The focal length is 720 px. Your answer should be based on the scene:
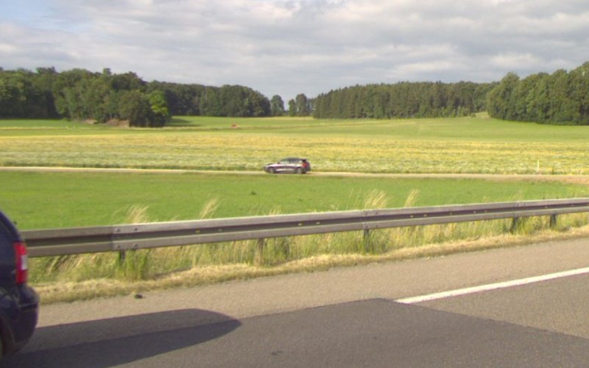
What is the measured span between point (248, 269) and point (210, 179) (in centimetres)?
5378

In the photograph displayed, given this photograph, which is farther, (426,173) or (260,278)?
(426,173)

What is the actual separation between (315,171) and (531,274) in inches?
2348

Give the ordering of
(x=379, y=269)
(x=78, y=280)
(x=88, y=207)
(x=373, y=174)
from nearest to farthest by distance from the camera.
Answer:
(x=78, y=280)
(x=379, y=269)
(x=88, y=207)
(x=373, y=174)

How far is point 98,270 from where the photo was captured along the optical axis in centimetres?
930

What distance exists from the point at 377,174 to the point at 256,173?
1109 cm

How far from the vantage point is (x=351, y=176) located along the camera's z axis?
209ft

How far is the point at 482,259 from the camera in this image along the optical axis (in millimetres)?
10844

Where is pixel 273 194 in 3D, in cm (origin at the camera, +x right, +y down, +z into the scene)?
(-119, 66, 4652)

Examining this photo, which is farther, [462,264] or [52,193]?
[52,193]

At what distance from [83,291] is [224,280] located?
1.75 meters

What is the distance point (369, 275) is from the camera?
9672 millimetres

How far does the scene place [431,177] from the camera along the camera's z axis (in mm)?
61887

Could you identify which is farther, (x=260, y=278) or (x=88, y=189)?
(x=88, y=189)

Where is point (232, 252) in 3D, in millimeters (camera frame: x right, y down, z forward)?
(-831, 916, 10369)

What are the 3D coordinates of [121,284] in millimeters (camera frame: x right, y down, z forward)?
(-2004, 1138, 8946)

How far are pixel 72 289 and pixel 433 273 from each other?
14.7ft

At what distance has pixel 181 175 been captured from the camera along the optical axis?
67.2m

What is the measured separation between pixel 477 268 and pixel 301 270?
2.48 metres

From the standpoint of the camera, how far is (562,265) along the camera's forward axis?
10.2m

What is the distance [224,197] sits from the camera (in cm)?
4530

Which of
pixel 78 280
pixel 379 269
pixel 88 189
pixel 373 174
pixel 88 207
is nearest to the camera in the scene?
pixel 78 280

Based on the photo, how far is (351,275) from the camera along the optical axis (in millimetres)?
9659
